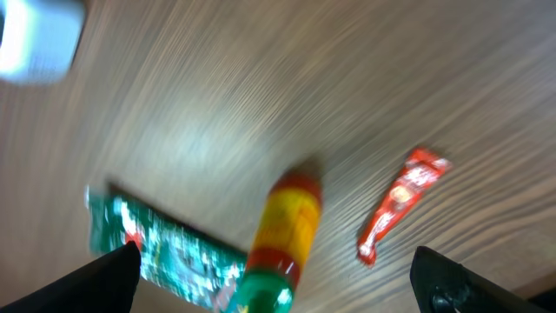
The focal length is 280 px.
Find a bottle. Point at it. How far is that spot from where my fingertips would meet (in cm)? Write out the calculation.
Where the fingertips would meet: at (274, 259), depth ~ 9.5 cm
Bottle: at (279, 255), depth ~ 23.7 cm
Ahead = object depth - fingertip depth = 23.7 - 9.5 = 14.2 cm
Right of the fingertips ~ 0.4 cm
Down from the fingertips ~ 4.9 cm
Distance = sqrt(ahead**2 + right**2 + down**2) = sqrt(14.2**2 + 0.4**2 + 4.9**2) = 15.0 cm
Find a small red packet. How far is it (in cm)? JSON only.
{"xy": [426, 166], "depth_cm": 28.0}
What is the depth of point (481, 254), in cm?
31.2
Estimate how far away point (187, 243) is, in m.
0.397
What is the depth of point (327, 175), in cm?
32.0
